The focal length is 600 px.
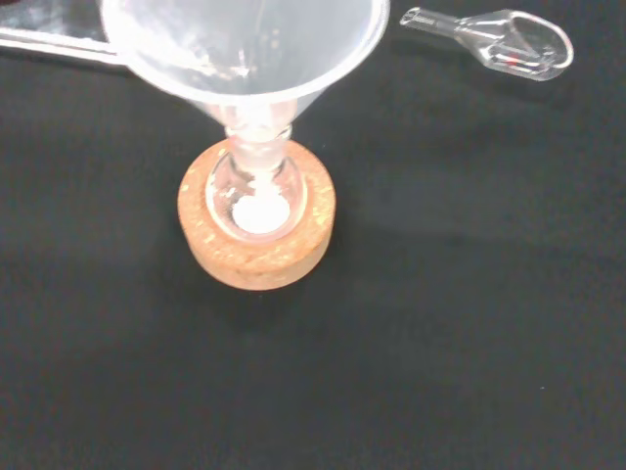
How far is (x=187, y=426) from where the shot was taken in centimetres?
28.3

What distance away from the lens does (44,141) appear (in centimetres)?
34.1

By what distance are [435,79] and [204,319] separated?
207mm

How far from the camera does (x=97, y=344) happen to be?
11.66 inches

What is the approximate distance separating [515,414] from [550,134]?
0.171m

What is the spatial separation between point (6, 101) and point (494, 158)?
0.287 m

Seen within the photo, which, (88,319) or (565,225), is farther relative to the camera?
(565,225)

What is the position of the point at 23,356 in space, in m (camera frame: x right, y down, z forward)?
(-0.141, 0.058, 0.291)

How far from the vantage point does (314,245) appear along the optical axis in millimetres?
294

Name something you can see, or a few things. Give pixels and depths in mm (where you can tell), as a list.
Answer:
- cork ring [256, 257]
- flask [256, 191]: 280 mm
- funnel [245, 50]

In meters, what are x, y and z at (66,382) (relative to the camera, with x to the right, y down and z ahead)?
(-0.119, 0.070, 0.288)

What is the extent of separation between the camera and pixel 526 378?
0.994 feet

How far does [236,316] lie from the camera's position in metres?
0.306

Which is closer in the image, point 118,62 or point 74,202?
point 74,202

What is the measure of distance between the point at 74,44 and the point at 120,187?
4.12 inches

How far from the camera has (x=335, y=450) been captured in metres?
0.283

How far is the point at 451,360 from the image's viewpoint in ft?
0.998

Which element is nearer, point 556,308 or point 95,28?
point 556,308
